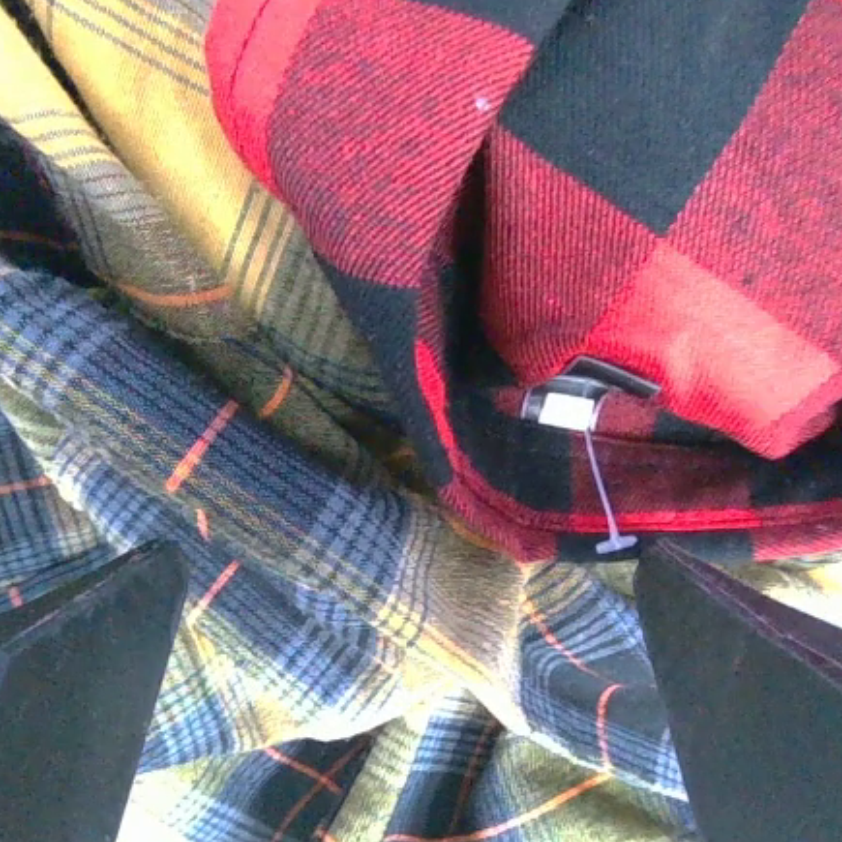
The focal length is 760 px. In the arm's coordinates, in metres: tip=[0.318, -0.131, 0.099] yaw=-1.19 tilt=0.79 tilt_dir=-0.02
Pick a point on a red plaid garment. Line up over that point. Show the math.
Red plaid garment: pixel (751, 198)
Spot straight below the gripper: (407, 560)
Gap right in the picture ≈ 0.040 m
Gap up in the picture ≈ 0.064 m
Picture right, in the arm's axes = (cos(yaw), sin(yaw)) = (cos(-1.19), sin(-1.19)) = (0.372, -0.928)
Picture up, in the arm's axes = (-sin(yaw), cos(yaw)) = (0.928, 0.372)
Move = gap right × picture right + gap up × picture up = 0.040 × (0.372, -0.928) + 0.064 × (0.928, 0.372) = (0.074, -0.013) m
New position = tip + move = (0.318, -0.131) + (0.074, -0.013) = (0.392, -0.144) m
Length of the move = √(0.074² + (-0.013)²) = 0.075 m
Lined up before moving (within 0.02 m)? 0.075 ≥ 0.02, so no
